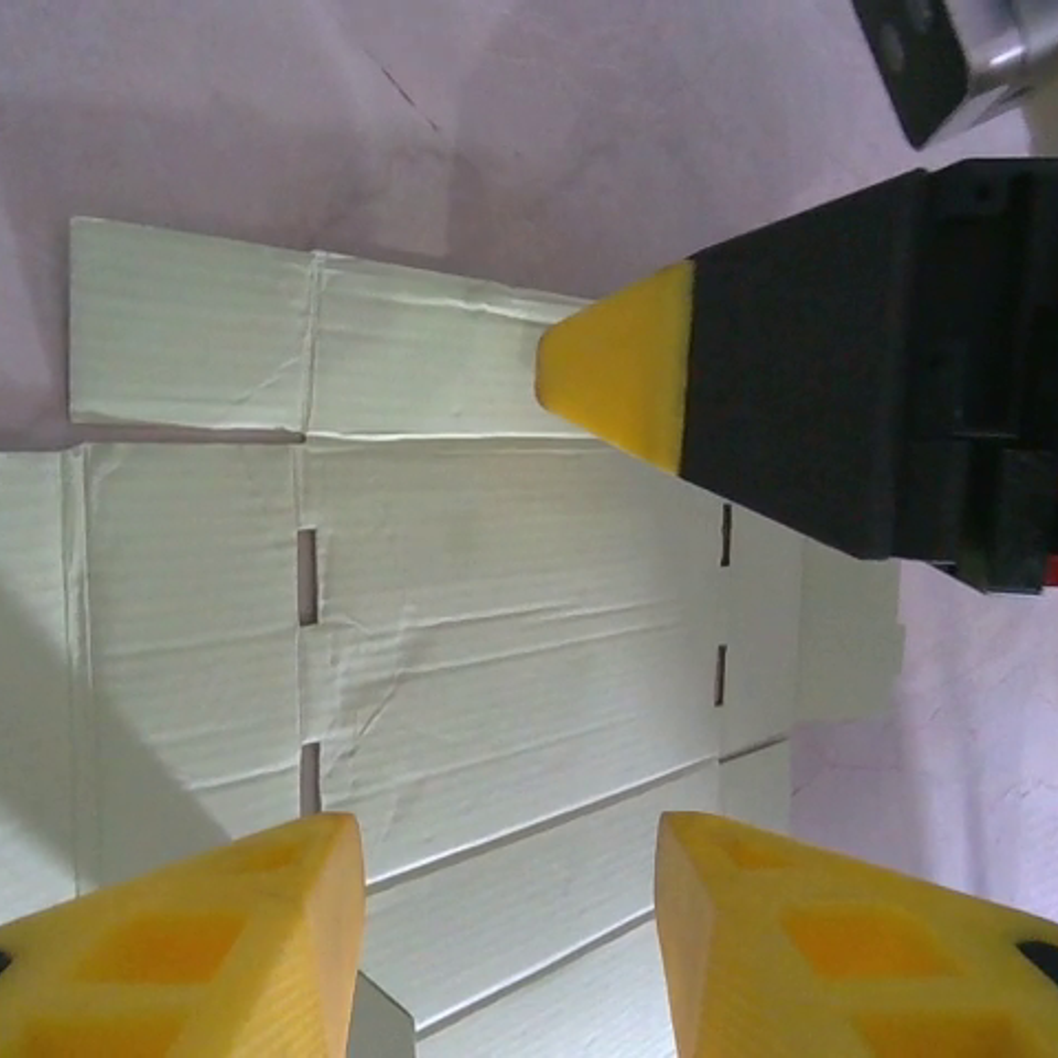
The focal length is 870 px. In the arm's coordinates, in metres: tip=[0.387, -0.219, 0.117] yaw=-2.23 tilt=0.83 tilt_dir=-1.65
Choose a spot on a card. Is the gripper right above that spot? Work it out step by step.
Card: at (472, 640)
Going straight down, the gripper lands at: (168, 708)
Gap right in the picture ≈ 0.074 m
Gap up in the picture ≈ 0.004 m
Picture right, in the arm's axes = (cos(yaw), sin(yaw)) = (cos(-2.23), sin(-2.23)) = (-0.612, -0.790)
Picture up, in the arm's axes = (-sin(yaw), cos(yaw)) = (0.790, -0.612)
Move = gap right × picture right + gap up × picture up = 0.074 × (-0.612, -0.790) + 0.004 × (0.790, -0.612) = (-0.042, -0.061) m
New position = tip + move = (0.387, -0.219) + (-0.042, -0.061) = (0.345, -0.280) m
Length of the move = √((-0.042)² + (-0.061)²) = 0.074 m
Lined up (within 0.02 m)? 0.074 ≥ 0.02, so no
